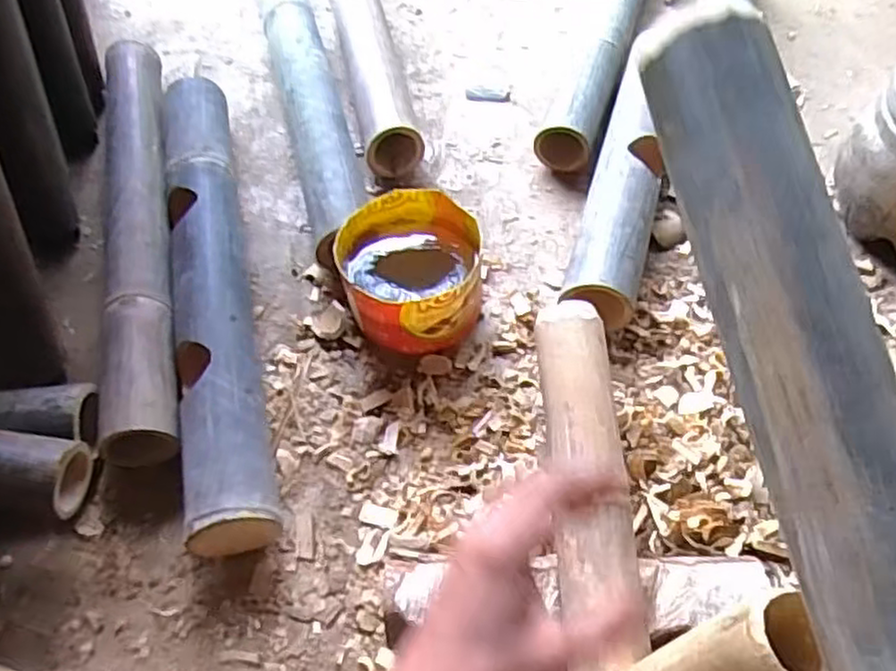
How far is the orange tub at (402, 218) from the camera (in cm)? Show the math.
Opposite edges: (409, 188), (409, 355)
Real size ~ 17.7 cm
Apparent size = 355 - 188 = 167 px
Focal length ~ 720 px
Distance = focal length * real size / apparent size = 720 * 17.7 / 167 = 76.3 cm
